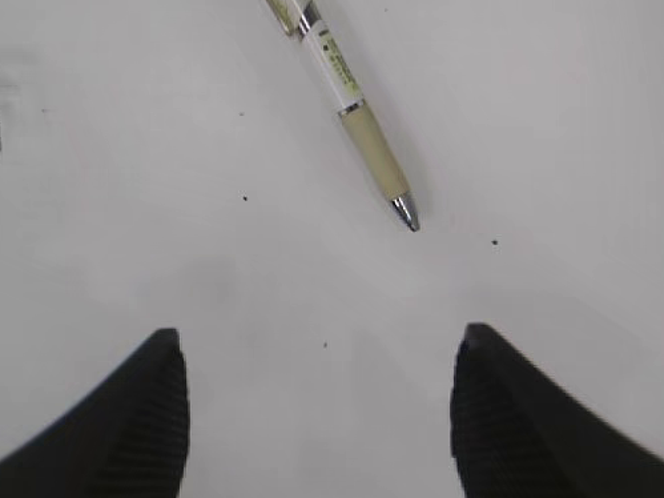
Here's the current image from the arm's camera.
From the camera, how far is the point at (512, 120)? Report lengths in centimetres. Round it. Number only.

25

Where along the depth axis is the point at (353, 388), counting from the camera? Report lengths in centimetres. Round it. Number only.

27

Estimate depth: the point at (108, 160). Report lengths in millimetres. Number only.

252

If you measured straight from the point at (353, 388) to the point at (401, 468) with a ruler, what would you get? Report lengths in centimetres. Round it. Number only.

4

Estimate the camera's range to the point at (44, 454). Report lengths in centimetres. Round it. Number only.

8

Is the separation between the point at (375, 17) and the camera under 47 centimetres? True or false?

true

